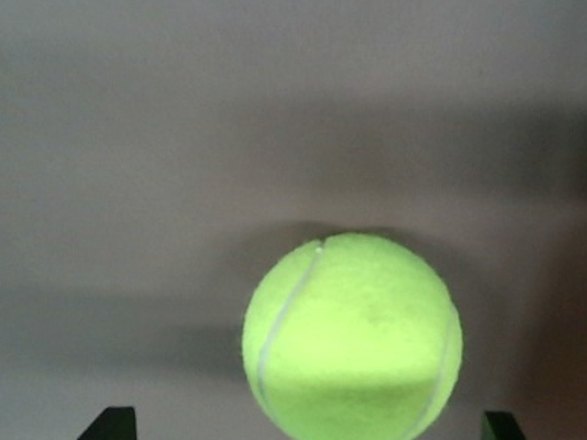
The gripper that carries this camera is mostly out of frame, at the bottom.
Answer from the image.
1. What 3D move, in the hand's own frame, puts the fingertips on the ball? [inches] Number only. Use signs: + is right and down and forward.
(0.4, -1.1, -0.4)
